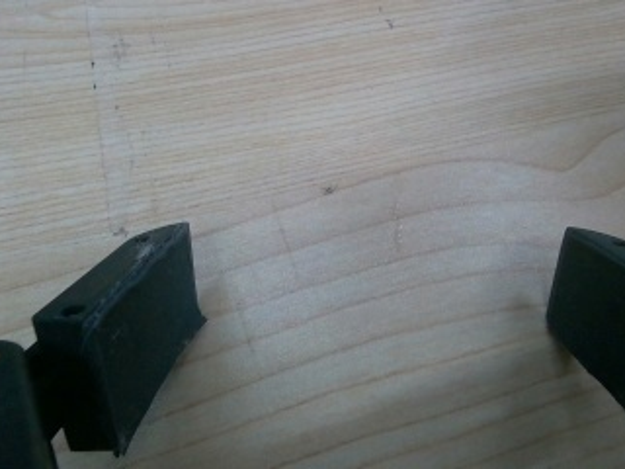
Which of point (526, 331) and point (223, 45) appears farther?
point (223, 45)

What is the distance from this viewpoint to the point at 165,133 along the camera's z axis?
0.433 feet

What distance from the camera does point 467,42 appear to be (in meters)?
0.14

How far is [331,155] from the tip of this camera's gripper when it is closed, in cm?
3.5

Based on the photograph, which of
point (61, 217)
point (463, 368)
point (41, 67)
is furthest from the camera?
point (41, 67)

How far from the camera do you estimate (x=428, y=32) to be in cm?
14.5

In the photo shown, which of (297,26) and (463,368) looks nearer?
(463,368)

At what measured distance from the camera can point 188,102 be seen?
0.448 ft

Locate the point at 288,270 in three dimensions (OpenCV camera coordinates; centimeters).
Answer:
(-0.6, 1.0, 11.3)

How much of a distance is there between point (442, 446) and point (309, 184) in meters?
0.07

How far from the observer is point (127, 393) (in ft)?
0.23

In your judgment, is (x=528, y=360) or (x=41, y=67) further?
(x=41, y=67)

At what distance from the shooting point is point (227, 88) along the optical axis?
0.14m

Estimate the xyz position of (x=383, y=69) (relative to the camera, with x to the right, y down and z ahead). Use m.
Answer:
(0.024, -0.055, 0.139)

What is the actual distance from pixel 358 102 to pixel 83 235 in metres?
0.09

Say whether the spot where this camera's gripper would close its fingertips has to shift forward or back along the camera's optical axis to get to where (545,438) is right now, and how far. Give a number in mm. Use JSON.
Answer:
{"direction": "back", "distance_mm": 18}

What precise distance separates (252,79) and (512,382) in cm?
11.7

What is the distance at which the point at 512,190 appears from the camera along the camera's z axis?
4.71 inches

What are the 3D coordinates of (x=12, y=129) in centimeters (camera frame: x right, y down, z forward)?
(-9.2, -3.2, 13.5)

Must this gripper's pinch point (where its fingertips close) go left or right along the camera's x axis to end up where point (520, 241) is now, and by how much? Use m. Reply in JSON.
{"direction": "right", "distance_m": 0.042}

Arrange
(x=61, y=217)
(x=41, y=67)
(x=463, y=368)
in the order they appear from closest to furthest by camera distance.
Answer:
(x=463, y=368)
(x=61, y=217)
(x=41, y=67)

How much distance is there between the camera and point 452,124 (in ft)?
0.42

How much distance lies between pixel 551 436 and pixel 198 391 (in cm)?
8.3

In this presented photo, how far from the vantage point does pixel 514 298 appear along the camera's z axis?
108mm

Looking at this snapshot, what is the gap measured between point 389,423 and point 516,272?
0.168ft

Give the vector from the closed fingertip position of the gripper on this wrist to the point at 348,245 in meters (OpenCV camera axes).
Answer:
(-0.006, -0.005, 0.002)
